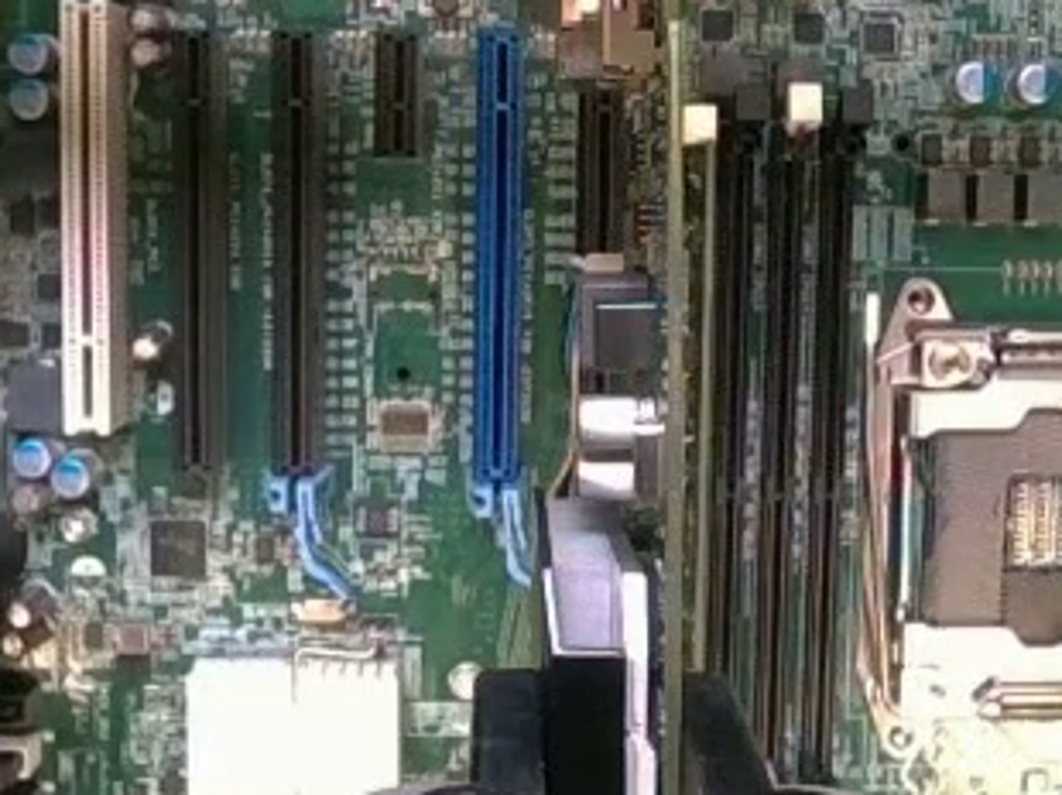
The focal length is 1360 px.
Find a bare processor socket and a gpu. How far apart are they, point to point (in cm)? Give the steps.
Bare processor socket: pixel (1050, 508), depth ≈ 28.3 cm
Gpu: pixel (594, 460), depth ≈ 16.9 cm
Difference across the image ≈ 10.6 cm
Depth difference = 28.3 - 16.9 = 11.4 cm
Total distance = √(difference across the image² + depth difference²) = √(10.6² + 11.4²) = 15.6 cm
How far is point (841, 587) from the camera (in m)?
0.284
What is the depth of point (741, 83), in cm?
25.8
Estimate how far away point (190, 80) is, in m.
0.270
